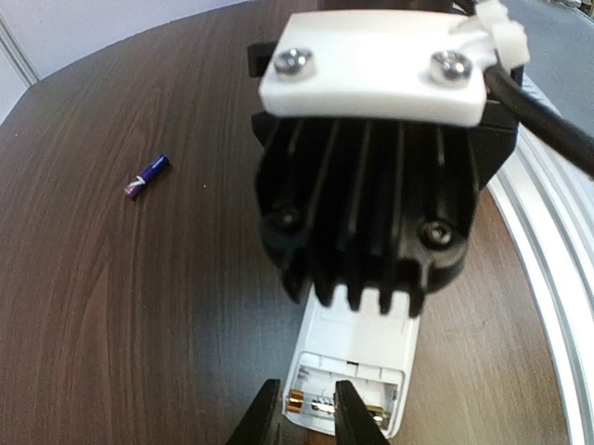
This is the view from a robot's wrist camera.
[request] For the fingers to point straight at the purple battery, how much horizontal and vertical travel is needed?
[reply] left 11.6 cm, then up 4.3 cm
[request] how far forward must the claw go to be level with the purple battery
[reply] 16.0 cm
